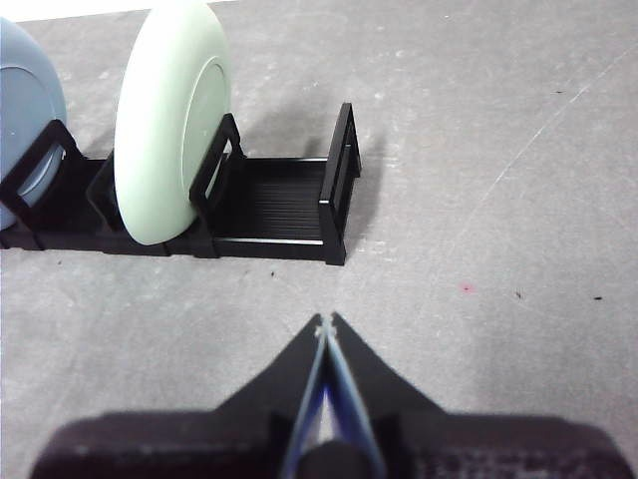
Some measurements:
For this photo, is the surface at <356, 64> or the surface at <146, 323> closer to the camera?
the surface at <146, 323>
Estimate how far the surface at <28, 369> lies from the surface at <135, 380> in the physical scene.
around 9.9 cm
Taking the surface at <118, 280> as the reference, how far behind it is the surface at <254, 79> in depth?
around 17.4 cm
From where the camera stands, is the surface at <28, 369> or the surface at <552, 338> closer?
the surface at <552, 338>
What distance is the surface at <135, 380> from the camera at?
around 34.8 cm
what is distance between the surface at <356, 64> and the surface at <146, 323>
around 39.6 cm
Can you estimate how far the surface at <254, 79> is from the surface at <552, 338>?
around 46.3 cm
